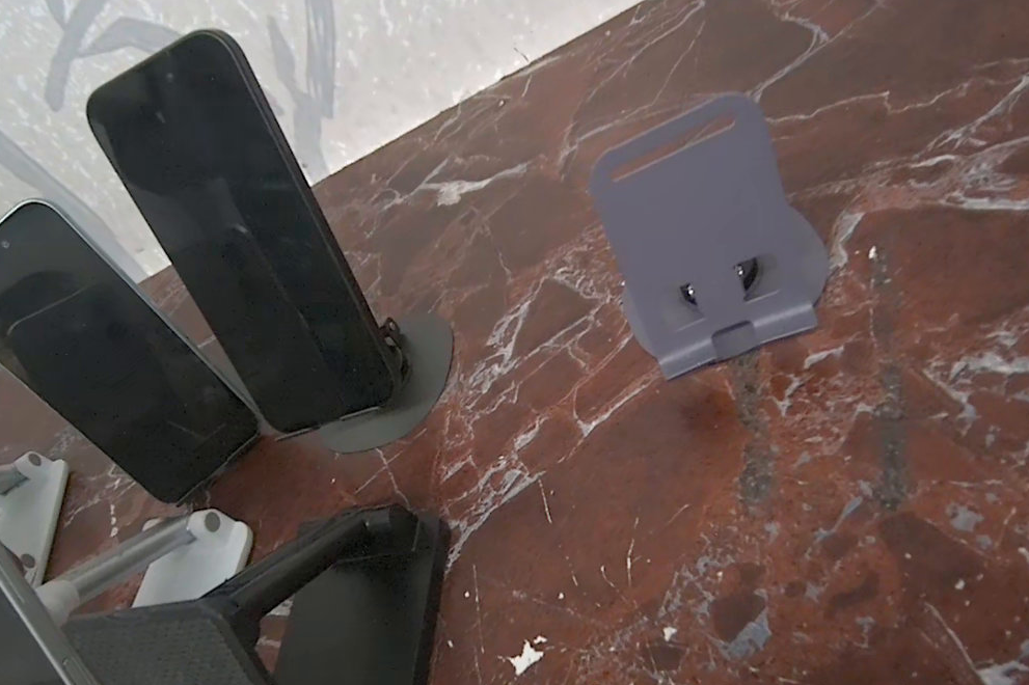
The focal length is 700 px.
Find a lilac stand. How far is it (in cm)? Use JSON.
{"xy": [706, 238], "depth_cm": 24.3}
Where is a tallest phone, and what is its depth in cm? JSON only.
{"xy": [237, 238], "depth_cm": 28.1}
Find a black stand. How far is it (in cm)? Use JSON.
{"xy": [237, 680], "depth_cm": 19.2}
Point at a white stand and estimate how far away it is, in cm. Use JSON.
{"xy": [194, 558], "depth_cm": 34.6}
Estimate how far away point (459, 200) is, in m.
0.433
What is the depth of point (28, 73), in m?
0.515
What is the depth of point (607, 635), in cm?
23.9
